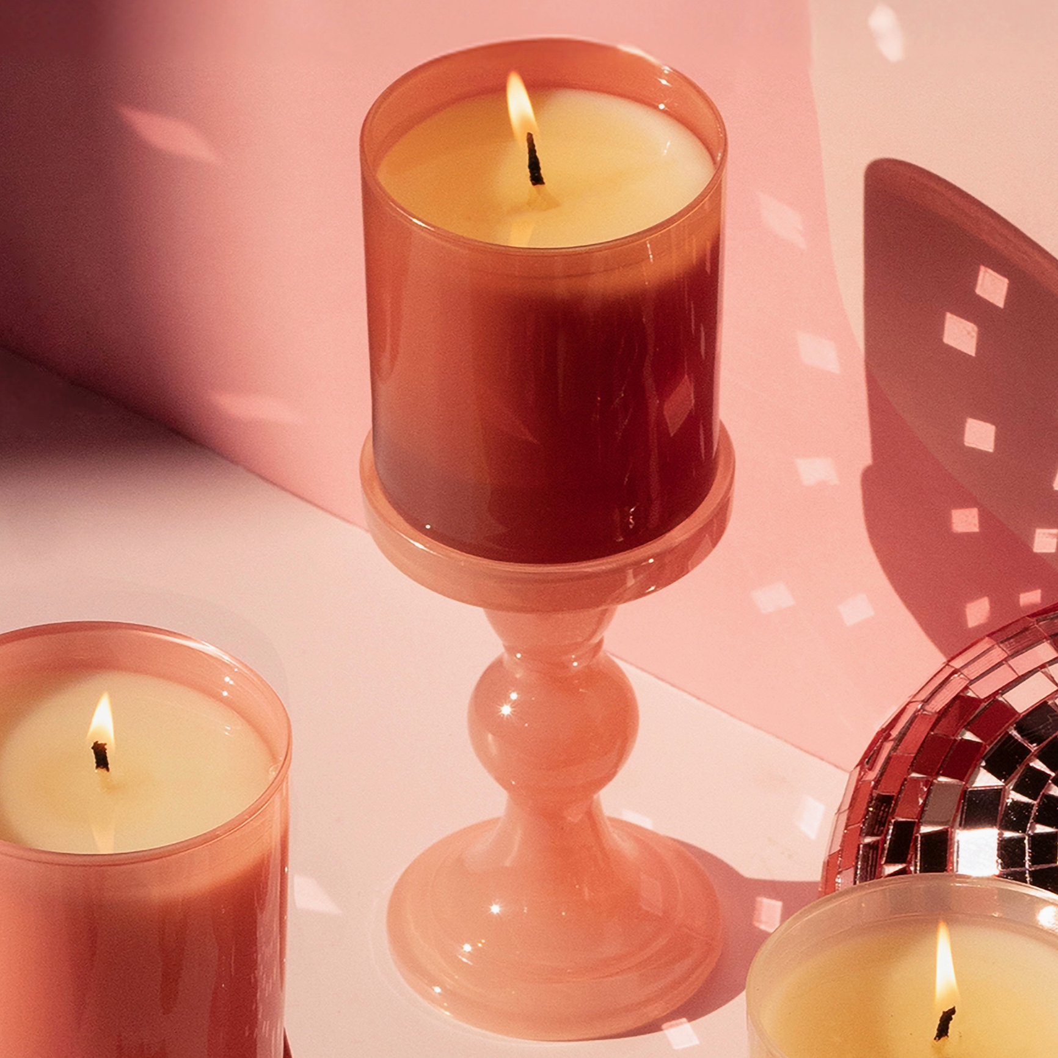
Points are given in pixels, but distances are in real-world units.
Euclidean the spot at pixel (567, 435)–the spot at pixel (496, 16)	153 millimeters.
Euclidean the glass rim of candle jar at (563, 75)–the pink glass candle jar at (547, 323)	79 millimeters.
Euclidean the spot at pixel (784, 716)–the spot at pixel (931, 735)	135 millimeters.
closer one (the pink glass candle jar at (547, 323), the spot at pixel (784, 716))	The pink glass candle jar at (547, 323).
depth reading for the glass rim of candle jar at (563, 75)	631 millimeters.
